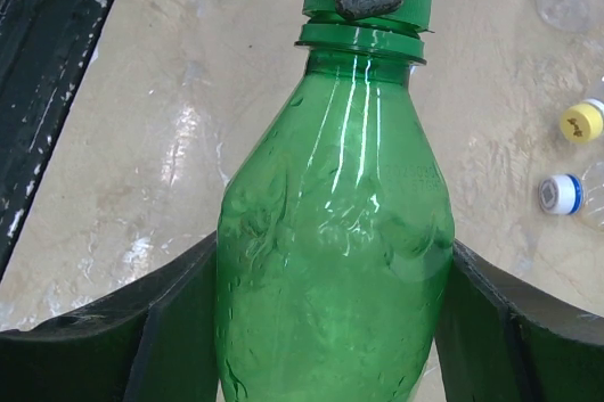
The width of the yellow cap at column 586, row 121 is 0.031 metres.
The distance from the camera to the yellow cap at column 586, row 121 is 0.329 metres.
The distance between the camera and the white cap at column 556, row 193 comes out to 0.330 metres.
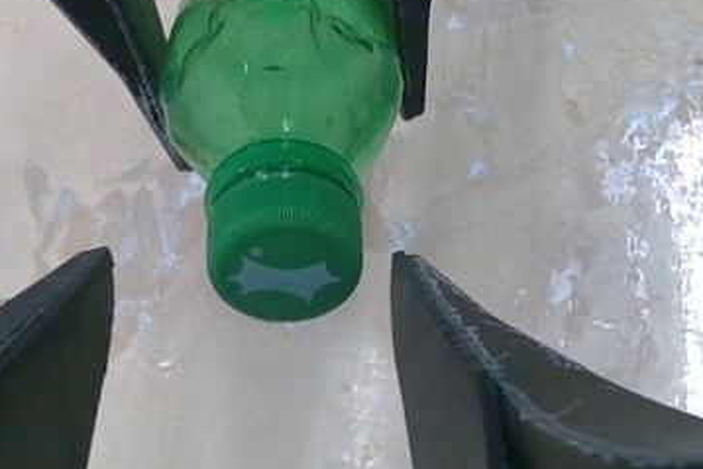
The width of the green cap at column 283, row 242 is 0.029 metres.
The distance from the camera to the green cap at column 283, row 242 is 0.137 metres.
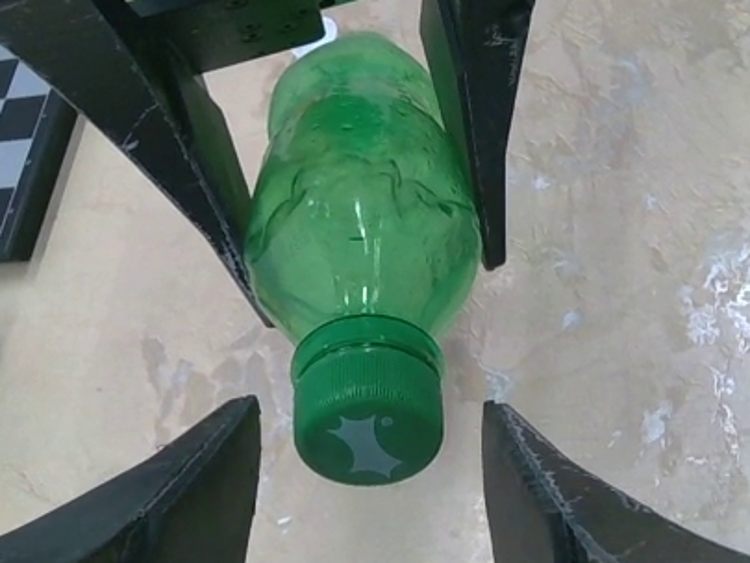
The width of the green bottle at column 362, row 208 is 0.056 metres.
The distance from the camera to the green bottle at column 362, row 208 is 0.161 metres.
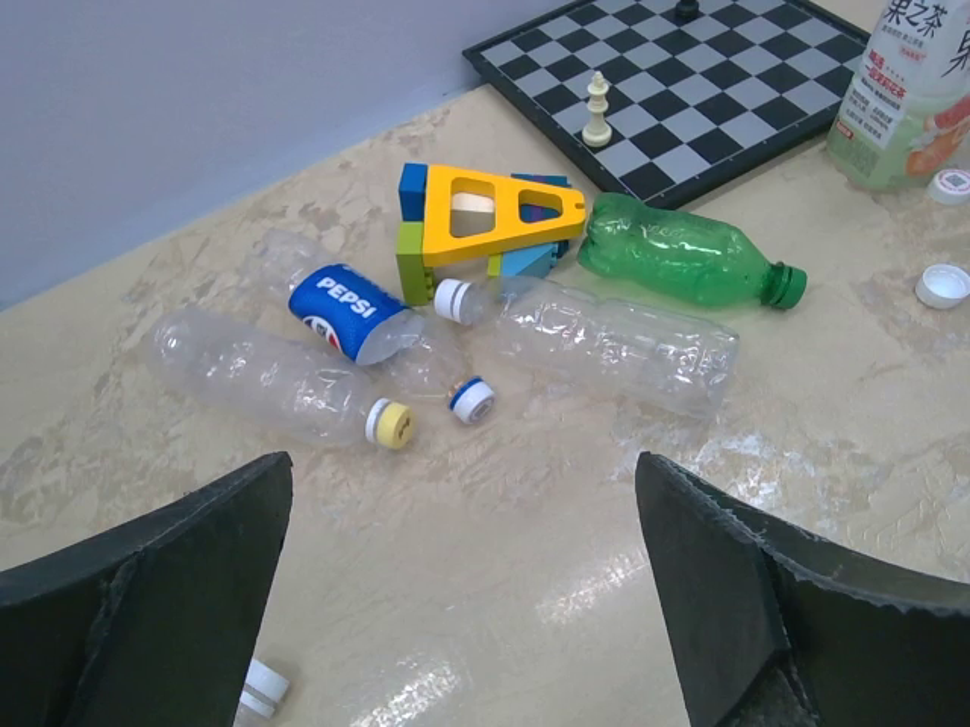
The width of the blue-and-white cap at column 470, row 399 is 0.031 metres.
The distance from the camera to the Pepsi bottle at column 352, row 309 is 0.424 metres.
